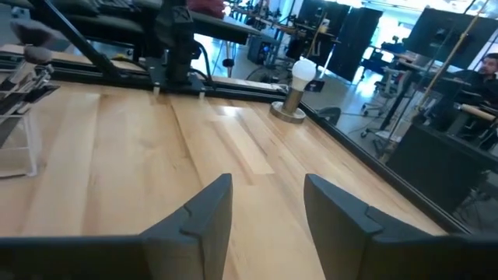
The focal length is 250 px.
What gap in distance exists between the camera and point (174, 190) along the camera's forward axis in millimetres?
332

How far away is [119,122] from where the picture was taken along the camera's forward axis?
42.8 centimetres

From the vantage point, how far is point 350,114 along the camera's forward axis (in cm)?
383.9

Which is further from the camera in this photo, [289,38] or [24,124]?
[289,38]

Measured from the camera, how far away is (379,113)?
13.292 ft

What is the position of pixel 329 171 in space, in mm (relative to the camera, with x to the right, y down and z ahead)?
(161, 56, 492)

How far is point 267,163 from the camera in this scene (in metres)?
0.45

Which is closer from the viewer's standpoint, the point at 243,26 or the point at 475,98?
the point at 243,26

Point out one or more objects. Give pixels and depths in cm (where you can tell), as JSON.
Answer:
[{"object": "clear organizer", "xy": [19, 116]}, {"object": "metal stand", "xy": [299, 88], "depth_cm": 64.2}]

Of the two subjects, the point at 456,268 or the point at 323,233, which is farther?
the point at 323,233

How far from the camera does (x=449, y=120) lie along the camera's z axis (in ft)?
8.04

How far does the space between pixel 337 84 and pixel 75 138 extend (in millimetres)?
5281

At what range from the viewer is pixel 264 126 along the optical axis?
582 mm

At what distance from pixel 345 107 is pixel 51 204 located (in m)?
4.27

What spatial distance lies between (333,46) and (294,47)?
0.68 m

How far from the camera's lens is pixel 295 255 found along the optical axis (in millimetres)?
297

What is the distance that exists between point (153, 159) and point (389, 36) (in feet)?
15.12

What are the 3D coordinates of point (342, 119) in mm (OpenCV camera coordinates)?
(1338, -303, 3517)
